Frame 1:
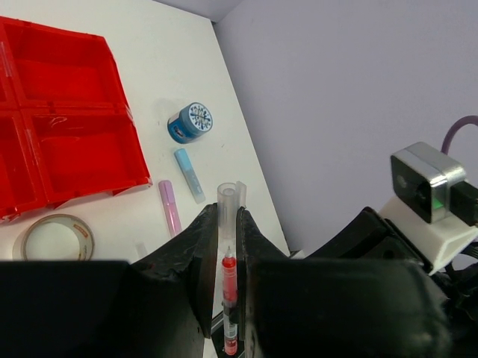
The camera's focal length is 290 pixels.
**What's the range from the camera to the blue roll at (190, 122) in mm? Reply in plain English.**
The picture puts the blue roll at (190, 122) at a depth of 563 mm.

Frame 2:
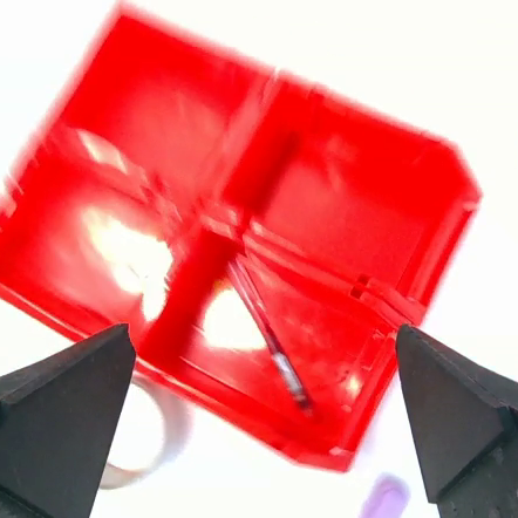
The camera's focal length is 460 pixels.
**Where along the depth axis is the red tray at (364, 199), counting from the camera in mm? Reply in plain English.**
Seen from the camera, the red tray at (364, 199) lies at a depth of 407 mm.

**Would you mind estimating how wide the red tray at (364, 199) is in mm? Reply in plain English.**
Width-wise, the red tray at (364, 199) comes in at 338 mm.

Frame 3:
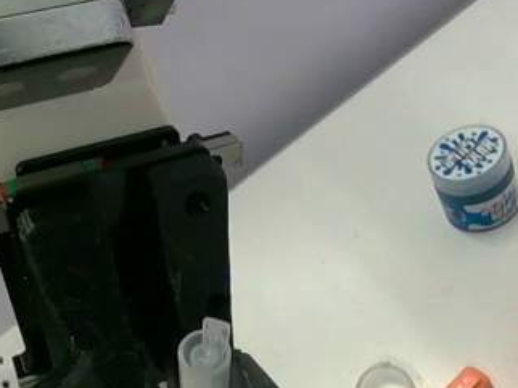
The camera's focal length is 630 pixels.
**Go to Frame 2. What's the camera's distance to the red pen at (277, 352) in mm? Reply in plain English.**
The red pen at (277, 352) has a depth from the camera of 382 mm.

